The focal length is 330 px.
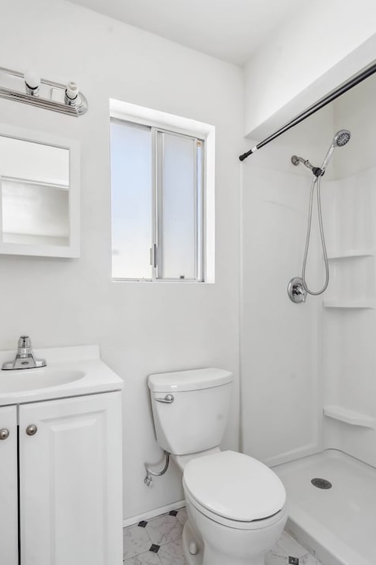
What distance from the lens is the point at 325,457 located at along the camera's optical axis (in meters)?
2.11

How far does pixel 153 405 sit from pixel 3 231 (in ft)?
3.29

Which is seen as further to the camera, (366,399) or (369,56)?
(366,399)

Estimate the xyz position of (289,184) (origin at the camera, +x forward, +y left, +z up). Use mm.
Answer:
(2050, -622, 597)

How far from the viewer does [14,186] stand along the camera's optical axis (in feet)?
4.38

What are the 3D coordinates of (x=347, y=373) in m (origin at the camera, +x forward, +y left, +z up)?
(2.11, -1.04, -0.60)

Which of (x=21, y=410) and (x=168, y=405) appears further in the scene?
(x=168, y=405)

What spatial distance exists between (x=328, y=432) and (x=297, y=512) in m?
0.75

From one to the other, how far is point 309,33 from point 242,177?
0.68 meters

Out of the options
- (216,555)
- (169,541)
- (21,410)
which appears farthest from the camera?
(169,541)

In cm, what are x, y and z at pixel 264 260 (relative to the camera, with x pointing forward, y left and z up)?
(197, -46, 13)

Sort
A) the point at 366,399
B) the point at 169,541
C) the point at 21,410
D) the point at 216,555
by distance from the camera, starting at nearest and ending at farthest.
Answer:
the point at 21,410 < the point at 216,555 < the point at 169,541 < the point at 366,399

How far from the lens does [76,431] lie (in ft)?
3.23

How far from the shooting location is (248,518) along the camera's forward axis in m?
1.01

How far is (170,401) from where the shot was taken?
1477 mm

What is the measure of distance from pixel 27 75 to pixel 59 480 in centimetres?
147

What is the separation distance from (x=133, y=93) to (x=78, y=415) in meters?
1.50

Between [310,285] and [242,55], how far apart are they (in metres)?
1.40

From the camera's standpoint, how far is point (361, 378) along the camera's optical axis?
2.03 meters

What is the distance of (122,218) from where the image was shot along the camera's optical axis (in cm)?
175

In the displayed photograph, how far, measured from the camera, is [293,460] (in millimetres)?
2025

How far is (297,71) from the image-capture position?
156 cm

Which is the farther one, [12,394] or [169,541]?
[169,541]
